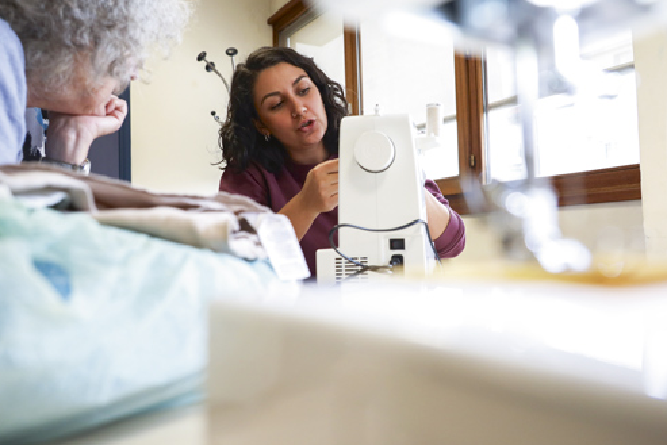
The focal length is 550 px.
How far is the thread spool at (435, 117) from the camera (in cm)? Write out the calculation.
Opposite edges: (434, 102), (434, 136)
True span ≈ 5.9 cm
Span in the image = 136 - 102 = 34 px
Depth = focal length · true span / span in the image = 550 · 5.9 / 34 = 95.4 cm
